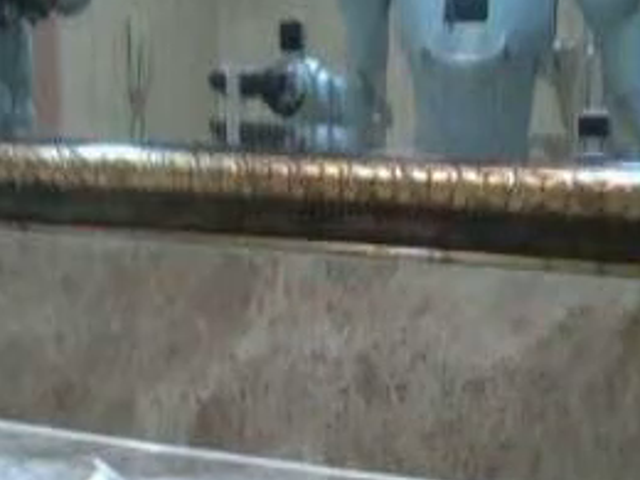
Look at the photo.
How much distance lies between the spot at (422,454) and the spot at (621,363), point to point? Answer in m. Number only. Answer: 0.151
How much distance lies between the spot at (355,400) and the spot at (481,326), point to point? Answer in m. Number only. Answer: 0.104
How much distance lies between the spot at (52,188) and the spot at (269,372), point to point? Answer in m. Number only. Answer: 0.204
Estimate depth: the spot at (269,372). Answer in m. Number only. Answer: 0.615
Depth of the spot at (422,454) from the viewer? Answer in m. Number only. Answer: 0.581
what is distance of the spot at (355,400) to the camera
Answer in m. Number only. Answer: 0.595
